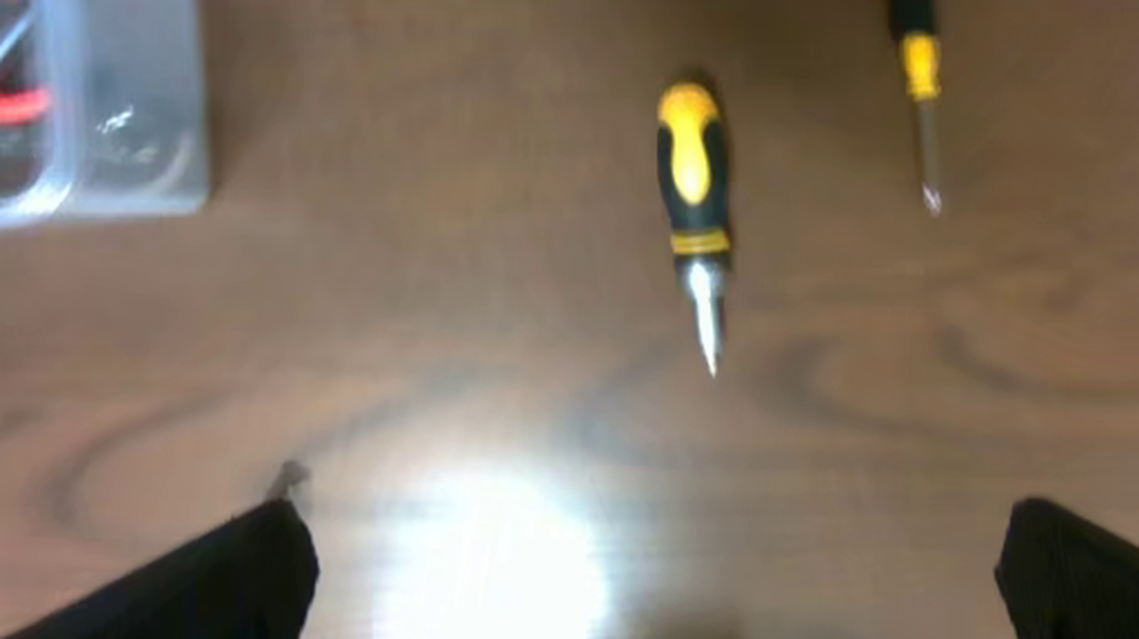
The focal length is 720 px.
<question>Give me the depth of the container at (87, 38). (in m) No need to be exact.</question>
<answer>0.23 m</answer>
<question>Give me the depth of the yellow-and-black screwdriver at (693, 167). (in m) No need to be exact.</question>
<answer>0.29 m</answer>
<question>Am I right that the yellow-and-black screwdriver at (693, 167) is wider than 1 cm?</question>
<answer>Yes</answer>
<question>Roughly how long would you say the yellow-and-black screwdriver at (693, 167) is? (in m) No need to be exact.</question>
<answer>0.10 m</answer>
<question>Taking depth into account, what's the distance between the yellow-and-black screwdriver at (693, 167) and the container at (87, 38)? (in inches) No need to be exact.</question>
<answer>8 in</answer>
